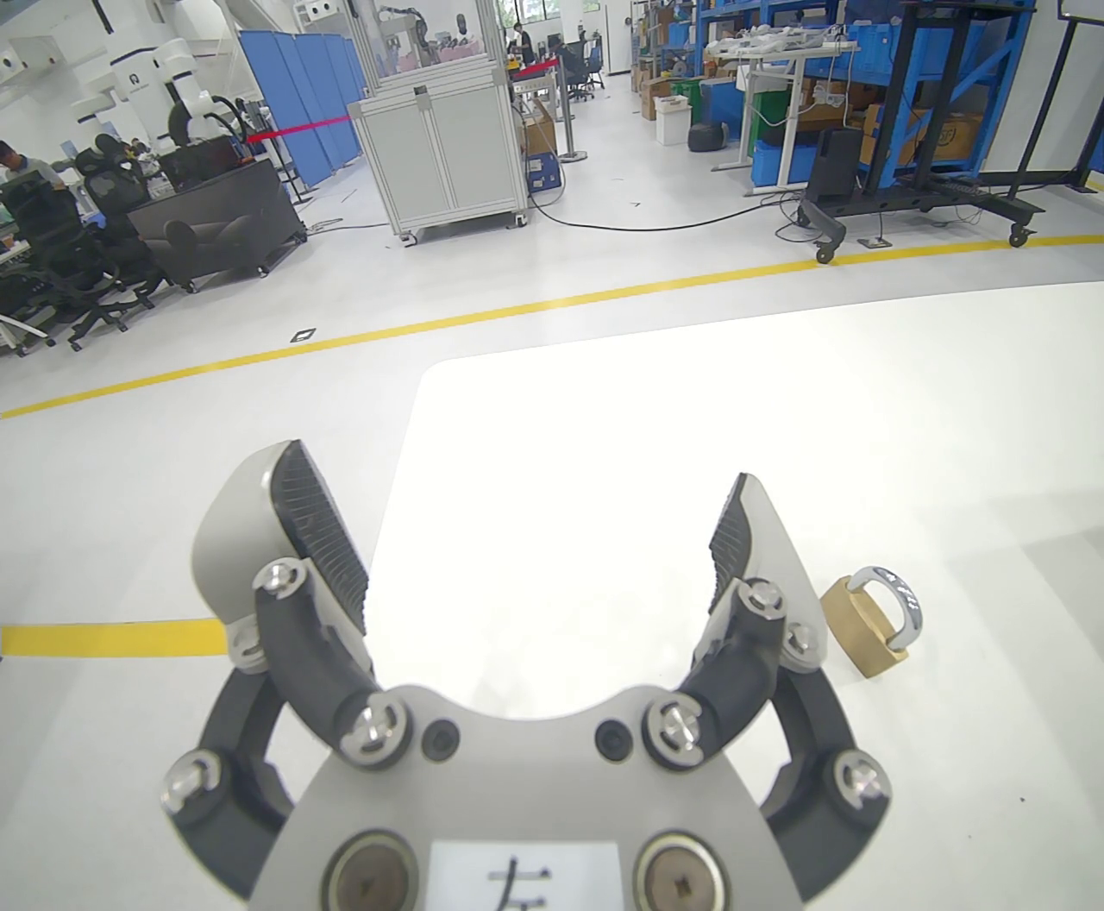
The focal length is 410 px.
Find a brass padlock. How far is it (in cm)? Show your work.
Position in the image: (860, 627)
Endpoints: (849, 577), (904, 659)
Apparent span = sqrt((904 - 849)**2 + (659 - 577)**2) = 99 px
Real span ~ 4.4 cm
Distance = focal length * real span / apparent span = 410 * 4.4 / 99 = 18.2 cm
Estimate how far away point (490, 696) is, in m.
0.235
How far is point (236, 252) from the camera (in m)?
3.063
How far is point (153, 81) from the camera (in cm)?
250.5
